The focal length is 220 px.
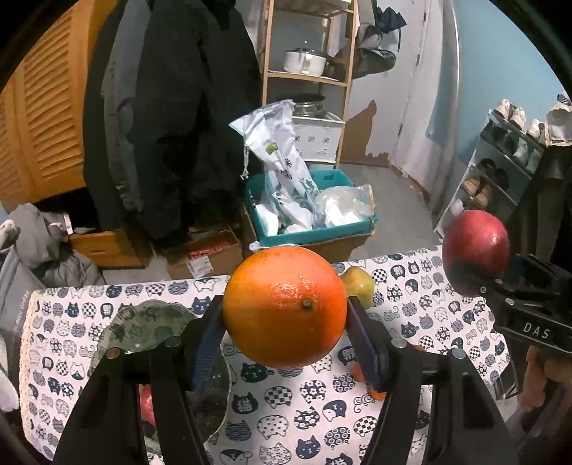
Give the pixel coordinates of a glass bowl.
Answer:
(150, 322)

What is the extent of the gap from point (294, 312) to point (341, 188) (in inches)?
21.41

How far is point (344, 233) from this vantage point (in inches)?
23.20

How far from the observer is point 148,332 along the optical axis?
307 mm

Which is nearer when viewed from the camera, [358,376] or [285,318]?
[285,318]

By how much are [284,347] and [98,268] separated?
3.363 feet

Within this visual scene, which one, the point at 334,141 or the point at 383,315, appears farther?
the point at 334,141

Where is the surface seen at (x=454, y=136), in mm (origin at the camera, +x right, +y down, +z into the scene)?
(1162, -718, 1037)

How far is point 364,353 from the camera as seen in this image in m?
0.079

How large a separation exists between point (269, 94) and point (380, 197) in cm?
101.3

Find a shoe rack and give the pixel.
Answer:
(501,172)

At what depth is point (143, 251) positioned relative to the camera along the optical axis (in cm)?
76.5

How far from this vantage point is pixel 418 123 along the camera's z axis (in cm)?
136.8

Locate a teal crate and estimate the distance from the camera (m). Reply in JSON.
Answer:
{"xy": [311, 234], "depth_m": 0.549}

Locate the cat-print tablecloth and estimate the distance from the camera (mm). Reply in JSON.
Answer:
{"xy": [286, 419], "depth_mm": 230}

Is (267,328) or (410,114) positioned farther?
(410,114)

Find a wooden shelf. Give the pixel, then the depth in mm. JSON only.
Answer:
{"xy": [307, 77], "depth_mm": 571}

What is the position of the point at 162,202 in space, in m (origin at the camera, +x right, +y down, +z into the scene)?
(-0.299, -0.094, 0.472)

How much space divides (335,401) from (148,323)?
0.335 meters

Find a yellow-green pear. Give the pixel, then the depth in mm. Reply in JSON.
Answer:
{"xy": [359, 284], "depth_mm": 356}

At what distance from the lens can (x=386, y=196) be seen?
1435mm

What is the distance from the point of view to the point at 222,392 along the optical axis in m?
0.240

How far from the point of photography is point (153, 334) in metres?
0.307
